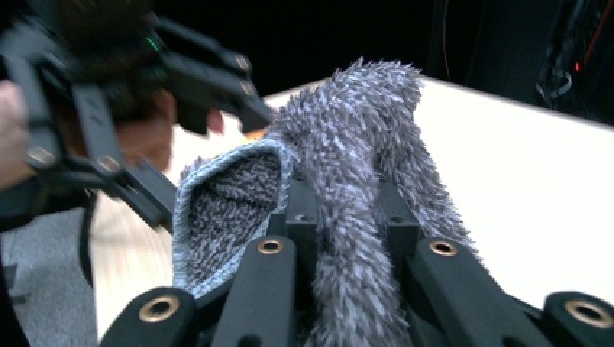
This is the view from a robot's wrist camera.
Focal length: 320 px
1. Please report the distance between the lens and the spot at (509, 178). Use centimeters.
It's 34.4 cm away.
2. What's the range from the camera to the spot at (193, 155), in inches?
17.4 in, roughly.
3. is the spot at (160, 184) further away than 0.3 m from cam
no
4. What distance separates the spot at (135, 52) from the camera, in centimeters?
Estimated at 15.8 cm.
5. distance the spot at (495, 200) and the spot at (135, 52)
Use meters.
I'd say 0.332 m.
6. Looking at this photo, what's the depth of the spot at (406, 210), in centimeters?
Maybe 7.8 cm.
